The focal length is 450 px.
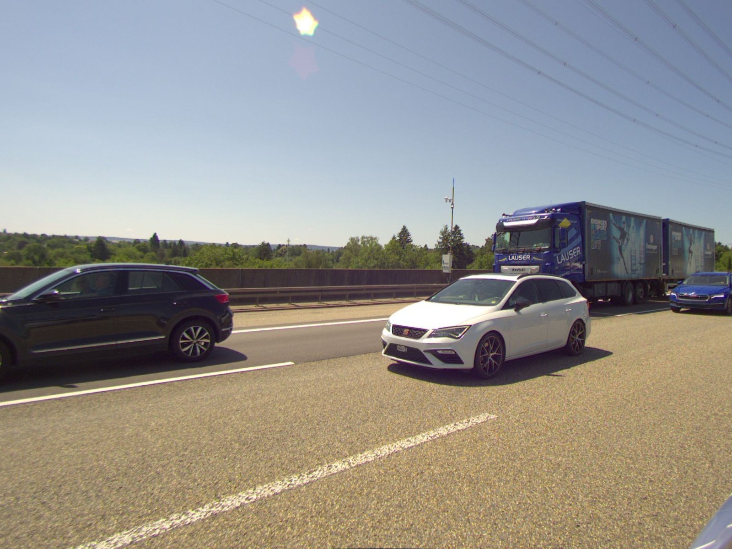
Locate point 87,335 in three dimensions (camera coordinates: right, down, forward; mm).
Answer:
(-3821, 804, 6398)

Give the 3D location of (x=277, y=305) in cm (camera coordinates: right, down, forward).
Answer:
(-324, 109, 1679)

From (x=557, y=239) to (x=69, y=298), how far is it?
13933 millimetres

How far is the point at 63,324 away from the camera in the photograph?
6244mm

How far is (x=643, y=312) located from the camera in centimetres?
1544

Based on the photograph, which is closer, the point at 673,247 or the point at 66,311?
the point at 66,311

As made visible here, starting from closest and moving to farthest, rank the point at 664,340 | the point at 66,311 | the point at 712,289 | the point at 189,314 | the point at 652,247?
the point at 66,311, the point at 189,314, the point at 664,340, the point at 712,289, the point at 652,247

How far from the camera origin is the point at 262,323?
12272 mm

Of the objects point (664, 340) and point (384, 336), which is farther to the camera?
point (664, 340)

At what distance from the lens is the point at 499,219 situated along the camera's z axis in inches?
660

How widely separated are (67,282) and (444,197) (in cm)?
1927

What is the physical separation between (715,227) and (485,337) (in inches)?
1089

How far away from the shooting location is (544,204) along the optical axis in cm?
1636

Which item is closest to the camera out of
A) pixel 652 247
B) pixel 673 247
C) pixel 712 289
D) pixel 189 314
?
pixel 189 314

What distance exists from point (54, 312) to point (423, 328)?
4.93 m

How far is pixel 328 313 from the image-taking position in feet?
49.2

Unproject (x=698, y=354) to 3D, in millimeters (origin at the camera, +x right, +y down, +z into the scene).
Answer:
(5847, 1359, 7801)

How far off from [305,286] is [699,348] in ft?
40.8

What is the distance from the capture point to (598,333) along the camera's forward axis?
34.0 feet

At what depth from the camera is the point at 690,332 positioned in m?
10.7

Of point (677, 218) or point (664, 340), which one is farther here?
point (677, 218)

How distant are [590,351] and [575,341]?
1.44 ft

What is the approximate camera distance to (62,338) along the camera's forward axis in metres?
6.25
